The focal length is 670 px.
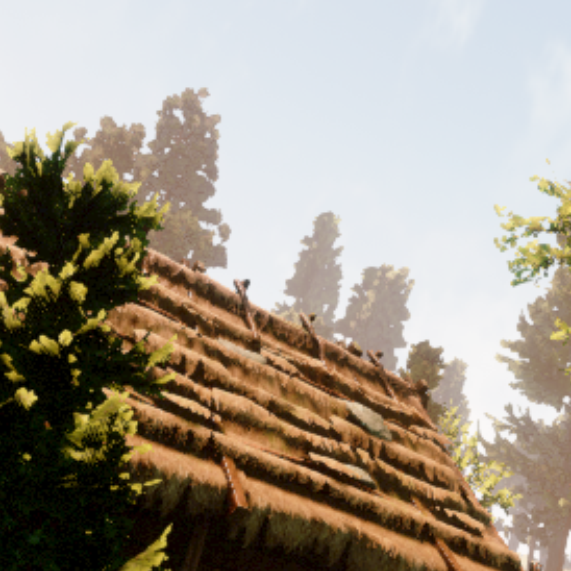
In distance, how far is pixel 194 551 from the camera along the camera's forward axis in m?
7.87

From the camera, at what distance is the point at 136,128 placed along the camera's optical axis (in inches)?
2920

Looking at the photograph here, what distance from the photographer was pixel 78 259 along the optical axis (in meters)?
5.15

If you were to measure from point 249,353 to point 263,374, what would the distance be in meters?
0.48

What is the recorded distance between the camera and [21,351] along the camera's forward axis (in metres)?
4.25

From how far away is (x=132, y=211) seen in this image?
5.81m

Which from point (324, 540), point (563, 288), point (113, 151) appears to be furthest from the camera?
point (563, 288)

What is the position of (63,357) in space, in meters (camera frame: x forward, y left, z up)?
(4.24, 1.44, -0.47)

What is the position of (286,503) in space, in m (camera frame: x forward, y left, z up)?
(8.56, -0.01, -2.92)

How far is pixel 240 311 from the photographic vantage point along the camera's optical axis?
13346 mm

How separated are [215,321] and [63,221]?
6.31 metres

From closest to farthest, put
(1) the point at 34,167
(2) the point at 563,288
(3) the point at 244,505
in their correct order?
1. (1) the point at 34,167
2. (3) the point at 244,505
3. (2) the point at 563,288

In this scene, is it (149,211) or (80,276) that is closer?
(80,276)

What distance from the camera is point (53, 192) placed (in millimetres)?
5626

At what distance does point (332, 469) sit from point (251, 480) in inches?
68.4

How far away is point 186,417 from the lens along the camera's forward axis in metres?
8.93

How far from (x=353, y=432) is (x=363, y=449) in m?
0.42

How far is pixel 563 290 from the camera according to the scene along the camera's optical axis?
81.9 metres

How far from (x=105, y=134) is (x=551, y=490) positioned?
61.7 meters

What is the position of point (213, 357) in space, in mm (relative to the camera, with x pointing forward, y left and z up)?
(10896, 1194, -1219)

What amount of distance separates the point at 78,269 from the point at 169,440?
3759 mm

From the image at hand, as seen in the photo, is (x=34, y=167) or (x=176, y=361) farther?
(x=176, y=361)
